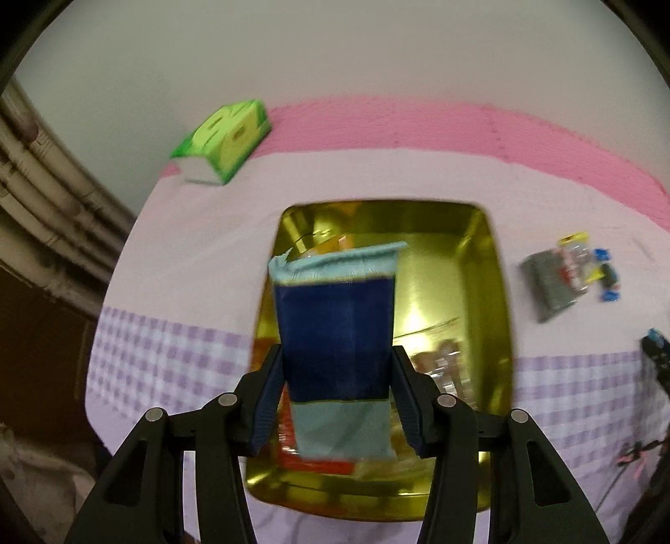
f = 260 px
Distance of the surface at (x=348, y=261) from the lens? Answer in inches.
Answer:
approx. 4.4 in
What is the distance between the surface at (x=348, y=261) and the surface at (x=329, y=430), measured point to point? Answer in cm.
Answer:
approx. 7.9 cm
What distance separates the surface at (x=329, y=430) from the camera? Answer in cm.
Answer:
approx. 10.7 cm
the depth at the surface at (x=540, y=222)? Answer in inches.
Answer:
approx. 8.6 in
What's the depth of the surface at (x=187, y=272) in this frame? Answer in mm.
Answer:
approx. 265 mm
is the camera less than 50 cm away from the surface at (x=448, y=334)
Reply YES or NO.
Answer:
YES
